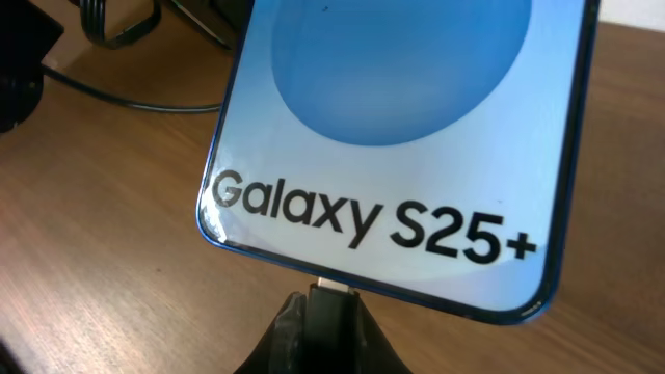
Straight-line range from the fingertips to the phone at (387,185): 1.7 in.
